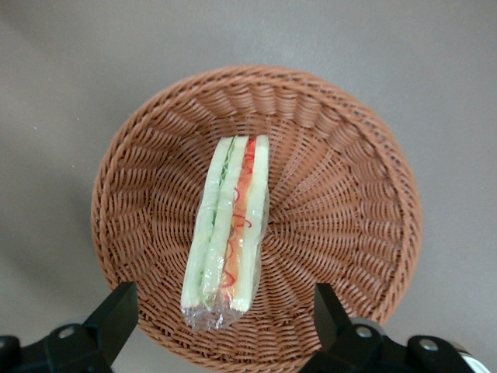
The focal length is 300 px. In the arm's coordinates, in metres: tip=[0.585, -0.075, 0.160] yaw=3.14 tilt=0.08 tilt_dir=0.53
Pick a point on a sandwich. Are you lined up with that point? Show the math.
Sandwich: pixel (231, 224)
Spot straight below the gripper: (237, 250)
Offset right in the picture: about -0.005 m
Offset up in the picture: about 0.015 m
Picture right, in the arm's axes = (cos(yaw), sin(yaw)) = (cos(3.14), sin(3.14)) = (-1.000, 0.002)
Picture up, in the arm's axes = (-sin(yaw), cos(yaw)) = (-0.002, -1.000)
Move = offset right * picture right + offset up * picture up = -0.005 * (-1.000, 0.002) + 0.015 * (-0.002, -1.000) = (0.005, -0.015) m
Goal = tip + move = (0.585, -0.075) + (0.005, -0.015) = (0.590, -0.090) m
Distance to move = sqrt(0.005^2 + (-0.015)^2) = 0.016 m
Lined up (within 0.02 m)? 0.016 < 0.02, so yes
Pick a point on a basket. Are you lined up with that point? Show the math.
Basket: pixel (345, 218)
Spot straight below the gripper: (237, 250)
Offset right in the picture: about 0.099 m
Offset up in the picture: about -0.005 m, after correcting for the viewing angle (in raw pixels, the point is above the landing spot)
Picture right, in the arm's axes = (cos(yaw), sin(yaw)) = (cos(3.14), sin(3.14)) = (-1.000, 0.002)
Picture up, in the arm's axes = (-sin(yaw), cos(yaw)) = (-0.002, -1.000)
Move = offset right * picture right + offset up * picture up = 0.099 * (-1.000, 0.002) + (-0.005) * (-0.002, -1.000) = (-0.099, 0.005) m
Goal = tip + move = (0.585, -0.075) + (-0.099, 0.005) = (0.486, -0.070) m
Distance to move = sqrt((-0.099)^2 + 0.005^2) = 0.099 m
Lined up (within 0.02 m)? 0.099 >= 0.02, so no
